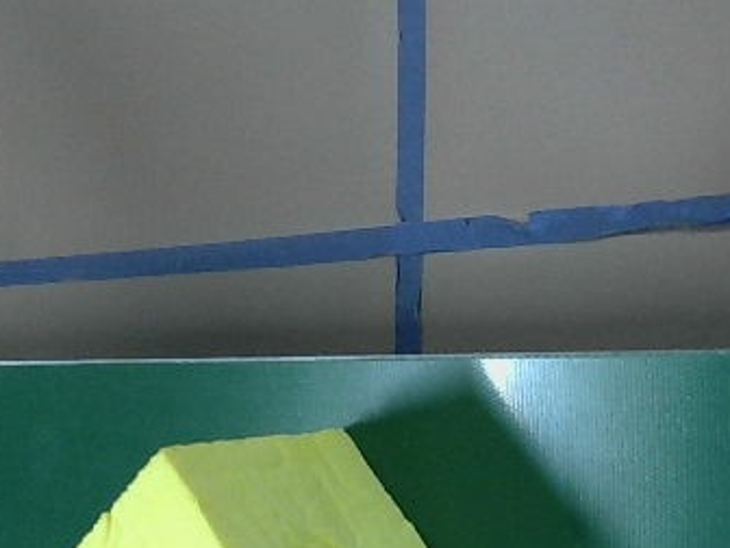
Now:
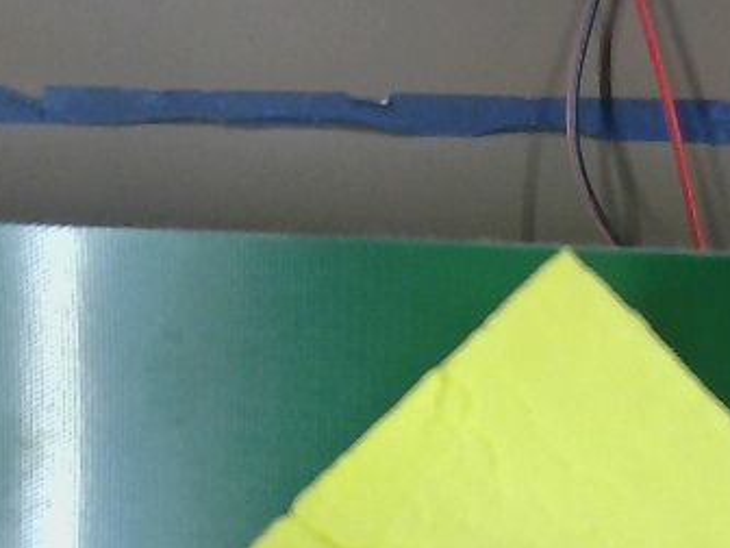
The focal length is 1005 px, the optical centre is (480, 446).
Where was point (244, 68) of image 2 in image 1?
[706, 176]
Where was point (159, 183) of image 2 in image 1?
[631, 288]
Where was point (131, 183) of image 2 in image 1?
[606, 290]
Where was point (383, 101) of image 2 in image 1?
out of view
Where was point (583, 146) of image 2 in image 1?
out of view
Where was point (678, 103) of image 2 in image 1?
out of view
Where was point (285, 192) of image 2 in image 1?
out of view
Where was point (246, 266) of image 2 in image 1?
out of view
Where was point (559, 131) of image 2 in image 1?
out of view
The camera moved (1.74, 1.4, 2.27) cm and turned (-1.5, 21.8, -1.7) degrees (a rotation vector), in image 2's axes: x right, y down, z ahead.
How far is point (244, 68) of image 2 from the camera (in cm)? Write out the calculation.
In image 1: (706, 176)
Lens distortion: small
Without the rotation = (706, 176) rotated by (1.5, -21.8, 1.7) degrees = (327, 152)
Shift in y = 152 - 68 = 84 px
Pixels from centre = 152 - 446 = -294 px
Depth = (focal length * move down - pixels from centre * move ahead) / shift = (1005 * 1.4 - (-294) * 2.27) / 84 = (1407 - (-667.38)) / 84 = 2074.38 / 84 = 24.7 cm
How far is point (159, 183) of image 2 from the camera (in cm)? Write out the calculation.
In image 1: (631, 288)
Lens distortion: small
Without the rotation = (631, 288) rotated by (1.5, -21.8, 1.7) degrees = (248, 257)
Shift in x = 248 - 159 = 89 px
Pixels from centre = 248 - 480 = -232 px
Depth = (focal length * move right - pixels from centre * move ahead) / shift = (1005 * 1.74 - (-232) * 2.27) / 89 = (1748.7 - (-526.64)) / 89 = 2275.34 / 89 = 25.6 cm
